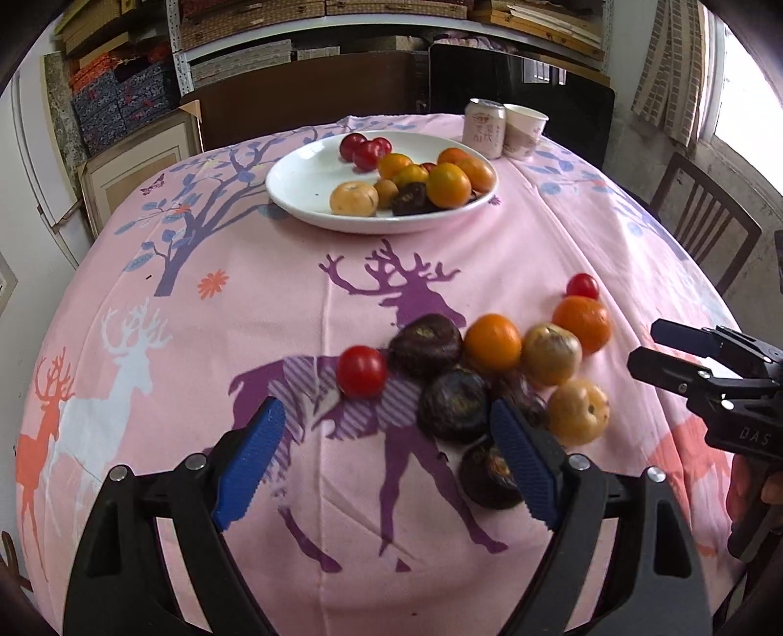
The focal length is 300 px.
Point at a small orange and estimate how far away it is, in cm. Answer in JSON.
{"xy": [580, 314], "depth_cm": 16.8}
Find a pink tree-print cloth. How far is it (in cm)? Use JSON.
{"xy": [205, 303], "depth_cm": 21.8}
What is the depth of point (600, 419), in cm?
13.0
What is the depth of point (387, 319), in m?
0.207
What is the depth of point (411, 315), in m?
0.209
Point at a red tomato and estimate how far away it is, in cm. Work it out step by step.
Position in the image: (360, 365)
Endpoints: (361, 346), (361, 398)
Apparent size = 398 − 346 = 52 px
Physical size ≈ 2.9 cm
Depth = focal length × physical size ÷ apparent size = 300 × 2.9 ÷ 52 = 16.7 cm
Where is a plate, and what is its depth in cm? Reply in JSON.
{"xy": [303, 182], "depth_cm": 31.9}
